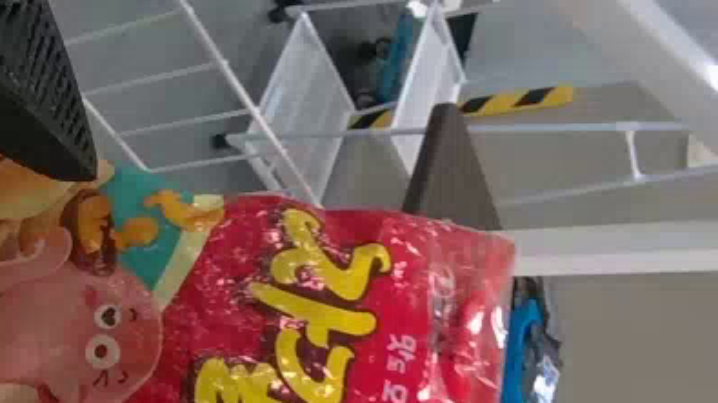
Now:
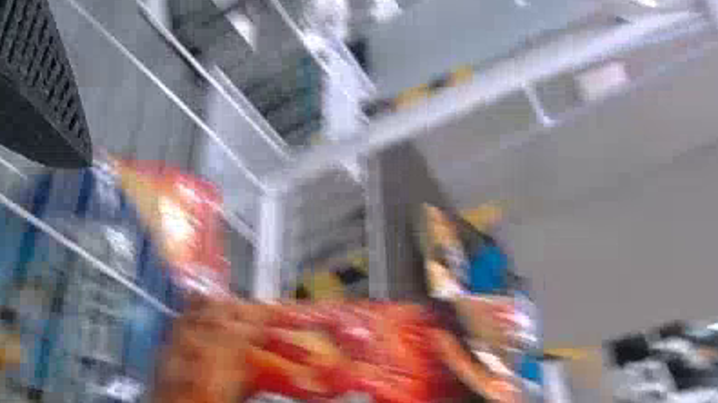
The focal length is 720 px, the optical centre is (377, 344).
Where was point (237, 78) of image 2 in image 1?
[322, 26]
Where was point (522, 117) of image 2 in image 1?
[610, 153]
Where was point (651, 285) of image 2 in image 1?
[696, 374]
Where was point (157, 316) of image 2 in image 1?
out of view
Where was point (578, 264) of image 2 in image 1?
[625, 330]
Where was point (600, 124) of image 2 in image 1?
[697, 192]
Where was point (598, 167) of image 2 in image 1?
hidden
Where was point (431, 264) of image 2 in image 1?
hidden
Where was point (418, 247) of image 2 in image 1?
hidden
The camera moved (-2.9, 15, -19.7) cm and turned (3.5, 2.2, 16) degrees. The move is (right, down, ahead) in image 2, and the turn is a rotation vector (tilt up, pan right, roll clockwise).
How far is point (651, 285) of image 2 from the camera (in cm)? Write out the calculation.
Match in image 1: (696, 374)
Lens distortion: small
Without the rotation = (696, 374) rotated by (-3.5, -2.2, -16) degrees = (666, 333)
Shift in y = 333 - 285 = 48 px
Pixels from centre = 333 - 344 = -11 px
Depth = (focal length * move down - pixels from centre * move ahead) / shift = (720 * 15 - (-11) * (-19.7)) / 48 = (10800 - 216.7) / 48 = 10583.3 / 48 = 220.5 cm
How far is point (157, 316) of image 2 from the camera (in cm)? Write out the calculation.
Match in image 1: out of view, so can't triangulate
Depth: about 45.9 cm
